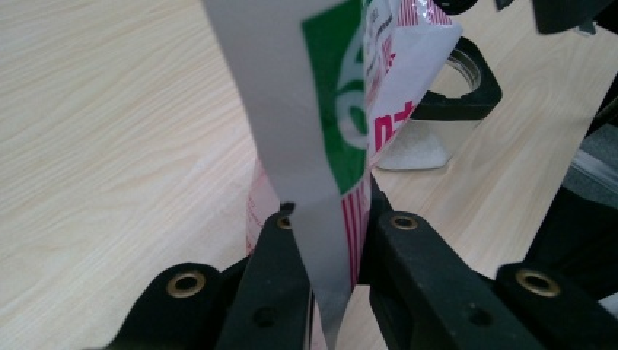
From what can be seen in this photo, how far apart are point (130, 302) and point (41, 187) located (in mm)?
114

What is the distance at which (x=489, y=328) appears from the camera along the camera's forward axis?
0.047 meters

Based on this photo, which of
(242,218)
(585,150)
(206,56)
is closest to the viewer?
(242,218)

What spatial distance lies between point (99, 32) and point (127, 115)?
0.409 feet

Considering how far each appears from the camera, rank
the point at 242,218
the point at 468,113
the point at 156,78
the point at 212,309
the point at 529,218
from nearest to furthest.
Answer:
the point at 212,309 → the point at 468,113 → the point at 242,218 → the point at 529,218 → the point at 156,78

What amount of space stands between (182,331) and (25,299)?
0.693 ft

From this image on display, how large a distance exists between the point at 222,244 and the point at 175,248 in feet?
0.102

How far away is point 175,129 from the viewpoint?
0.267m

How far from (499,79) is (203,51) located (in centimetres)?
31.8

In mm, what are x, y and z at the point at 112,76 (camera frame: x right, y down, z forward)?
(-182, -92, 292)

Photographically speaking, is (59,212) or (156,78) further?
(156,78)

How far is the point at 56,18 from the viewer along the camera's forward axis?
1.077 ft

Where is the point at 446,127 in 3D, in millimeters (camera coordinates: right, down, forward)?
(94, -33, 216)

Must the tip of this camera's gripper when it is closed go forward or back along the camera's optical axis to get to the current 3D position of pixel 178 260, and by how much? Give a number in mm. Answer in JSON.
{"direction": "forward", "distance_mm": 100}

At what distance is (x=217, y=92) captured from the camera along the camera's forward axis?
0.293 m

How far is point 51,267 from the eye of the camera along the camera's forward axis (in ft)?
0.659

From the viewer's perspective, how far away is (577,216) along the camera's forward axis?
358mm

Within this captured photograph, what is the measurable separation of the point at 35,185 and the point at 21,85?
0.370 ft

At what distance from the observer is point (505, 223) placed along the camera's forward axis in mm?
250

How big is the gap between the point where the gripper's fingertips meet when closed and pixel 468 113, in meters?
0.135

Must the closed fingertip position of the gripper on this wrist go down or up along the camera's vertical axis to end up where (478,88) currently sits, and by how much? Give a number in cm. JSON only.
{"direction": "up", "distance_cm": 5.8}

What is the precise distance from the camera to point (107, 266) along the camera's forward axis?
204mm

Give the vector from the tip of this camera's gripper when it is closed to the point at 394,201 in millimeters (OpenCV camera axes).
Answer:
(58, 19, 138)

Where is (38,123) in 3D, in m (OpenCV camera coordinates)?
(-0.221, -0.043, 0.257)

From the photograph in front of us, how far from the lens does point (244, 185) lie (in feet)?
0.803

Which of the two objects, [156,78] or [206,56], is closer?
[156,78]

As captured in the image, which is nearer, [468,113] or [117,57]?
[468,113]
